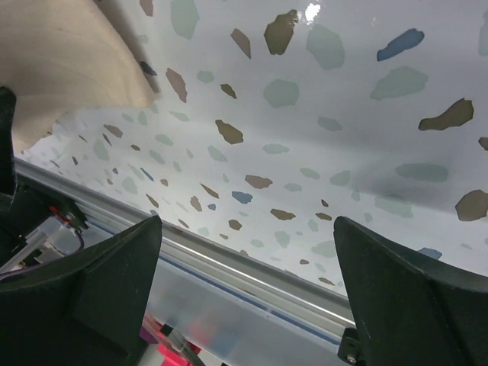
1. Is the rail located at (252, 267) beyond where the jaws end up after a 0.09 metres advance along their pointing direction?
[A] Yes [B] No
B
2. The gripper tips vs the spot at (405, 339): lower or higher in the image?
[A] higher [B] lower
A
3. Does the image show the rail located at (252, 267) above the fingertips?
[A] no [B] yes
A
